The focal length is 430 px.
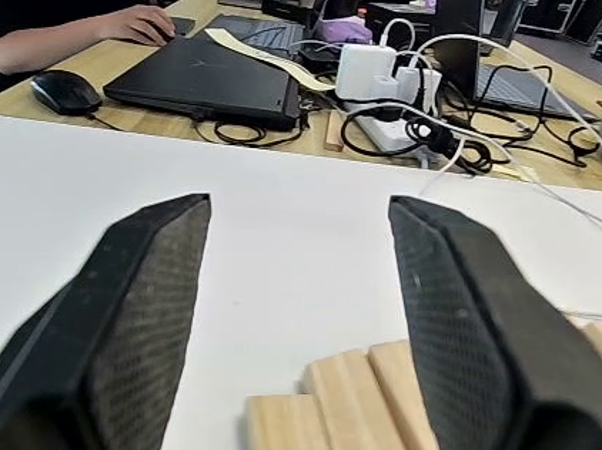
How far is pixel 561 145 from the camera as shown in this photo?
0.726 m

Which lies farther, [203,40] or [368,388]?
[203,40]

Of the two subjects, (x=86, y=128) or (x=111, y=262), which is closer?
(x=111, y=262)

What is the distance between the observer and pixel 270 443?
0.216 metres

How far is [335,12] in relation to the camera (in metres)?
1.107

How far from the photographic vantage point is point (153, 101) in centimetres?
59.3

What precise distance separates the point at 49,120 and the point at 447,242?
0.586 meters

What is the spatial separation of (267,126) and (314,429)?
1.479 feet

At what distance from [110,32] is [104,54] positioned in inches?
3.97

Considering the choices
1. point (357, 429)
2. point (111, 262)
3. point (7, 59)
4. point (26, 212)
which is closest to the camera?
point (111, 262)

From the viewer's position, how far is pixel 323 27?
103.4 centimetres

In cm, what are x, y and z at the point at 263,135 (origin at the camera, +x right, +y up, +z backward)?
(-5.2, 12.3, -58.3)

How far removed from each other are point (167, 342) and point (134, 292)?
0.016 meters

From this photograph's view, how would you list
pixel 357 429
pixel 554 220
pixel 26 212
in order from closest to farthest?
pixel 357 429
pixel 26 212
pixel 554 220

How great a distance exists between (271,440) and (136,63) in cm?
74.7

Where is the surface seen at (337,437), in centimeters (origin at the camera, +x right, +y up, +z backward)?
(1.8, -10.7, -22.6)

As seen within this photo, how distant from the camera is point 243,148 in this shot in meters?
0.527

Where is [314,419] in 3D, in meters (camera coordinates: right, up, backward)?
(0.007, -0.100, -0.231)

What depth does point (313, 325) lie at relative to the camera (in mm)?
313

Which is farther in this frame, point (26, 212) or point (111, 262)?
point (26, 212)

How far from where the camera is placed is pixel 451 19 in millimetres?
853

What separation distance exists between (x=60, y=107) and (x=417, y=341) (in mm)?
577

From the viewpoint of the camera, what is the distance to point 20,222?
358mm
